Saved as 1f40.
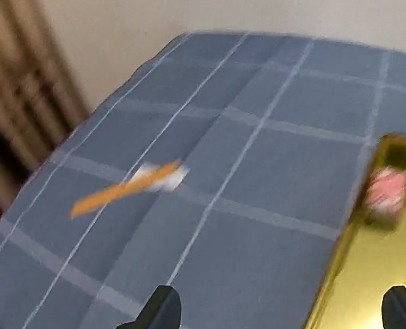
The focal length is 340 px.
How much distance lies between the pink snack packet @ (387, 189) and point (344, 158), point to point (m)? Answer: 0.076 m.
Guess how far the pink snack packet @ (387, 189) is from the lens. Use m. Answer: 0.248 m.
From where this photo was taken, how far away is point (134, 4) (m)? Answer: 0.670 m.
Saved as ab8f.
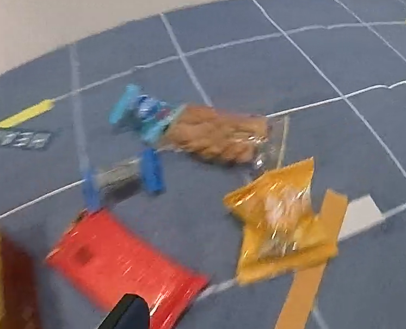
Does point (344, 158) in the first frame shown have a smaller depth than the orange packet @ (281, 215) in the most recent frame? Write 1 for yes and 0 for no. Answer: 0
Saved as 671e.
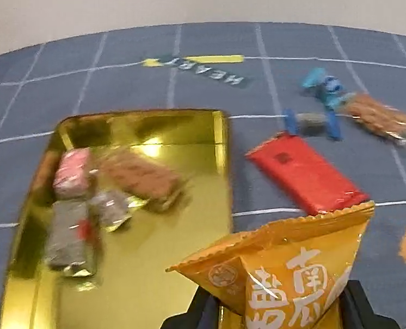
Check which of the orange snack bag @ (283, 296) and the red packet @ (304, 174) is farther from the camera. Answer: The red packet.
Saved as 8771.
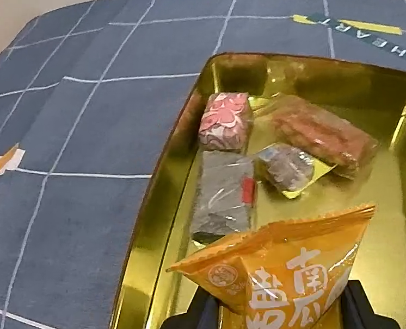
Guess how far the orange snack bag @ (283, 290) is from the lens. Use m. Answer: 0.091 m.
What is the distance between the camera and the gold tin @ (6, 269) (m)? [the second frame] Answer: 0.187 m.
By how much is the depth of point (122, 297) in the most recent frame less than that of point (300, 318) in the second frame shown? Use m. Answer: 0.036 m.
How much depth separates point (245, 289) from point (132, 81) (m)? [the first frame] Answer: 0.301 m.
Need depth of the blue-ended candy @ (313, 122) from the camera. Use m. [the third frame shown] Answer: 0.339 m.
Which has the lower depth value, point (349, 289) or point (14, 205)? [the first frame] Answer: Point (349, 289).
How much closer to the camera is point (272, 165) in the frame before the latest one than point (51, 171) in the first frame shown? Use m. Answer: 0.125 m.
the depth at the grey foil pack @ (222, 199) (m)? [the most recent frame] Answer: 0.197 m.
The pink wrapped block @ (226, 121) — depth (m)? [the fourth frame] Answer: 0.240 m.
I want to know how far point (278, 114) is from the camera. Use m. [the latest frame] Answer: 0.244 m.
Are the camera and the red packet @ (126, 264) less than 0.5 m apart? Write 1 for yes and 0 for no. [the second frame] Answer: 1
